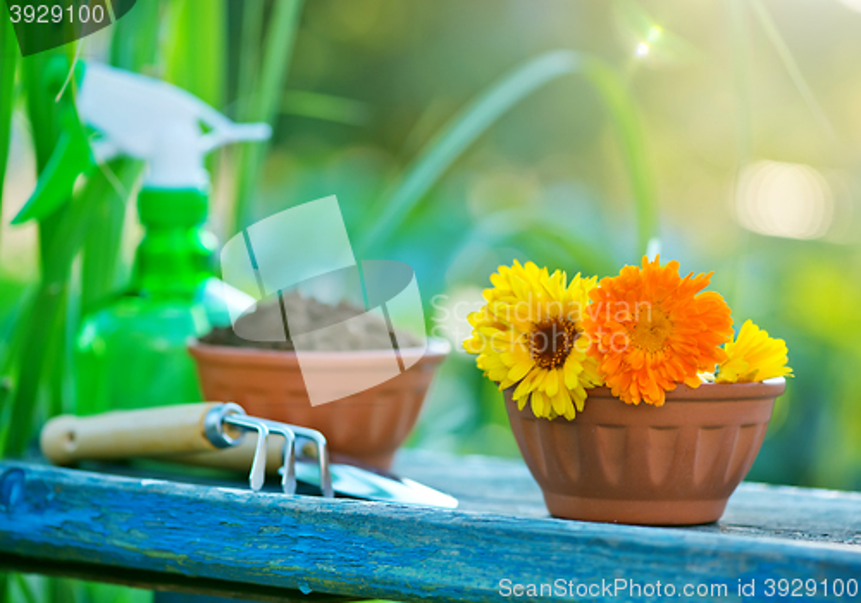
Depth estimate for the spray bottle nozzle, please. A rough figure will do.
83 cm
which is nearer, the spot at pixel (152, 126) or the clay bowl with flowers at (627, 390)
the clay bowl with flowers at (627, 390)
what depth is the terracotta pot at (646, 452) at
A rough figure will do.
63 cm
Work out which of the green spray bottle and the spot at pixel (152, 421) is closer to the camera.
the spot at pixel (152, 421)
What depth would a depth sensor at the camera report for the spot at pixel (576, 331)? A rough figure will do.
63 cm
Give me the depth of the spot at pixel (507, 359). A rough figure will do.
63 cm
